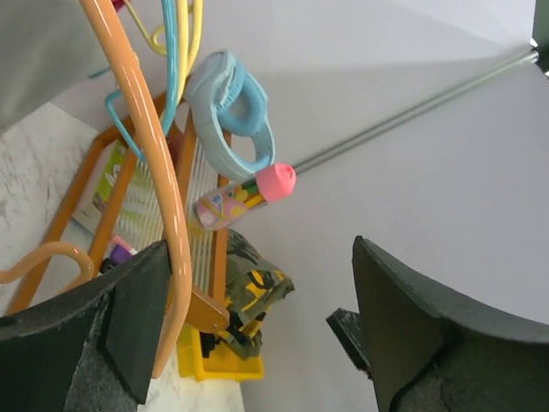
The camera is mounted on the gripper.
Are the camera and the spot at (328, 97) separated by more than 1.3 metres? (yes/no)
No
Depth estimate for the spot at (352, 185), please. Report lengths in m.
Roughly 1.059 metres
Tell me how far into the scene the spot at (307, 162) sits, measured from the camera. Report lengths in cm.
Roughly 112.7 centimetres
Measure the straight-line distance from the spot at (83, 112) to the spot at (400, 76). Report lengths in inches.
Roughly 28.5 inches
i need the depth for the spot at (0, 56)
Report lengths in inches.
Roughly 9.8 inches
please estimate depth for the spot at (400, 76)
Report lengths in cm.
Roughly 94.4 centimetres
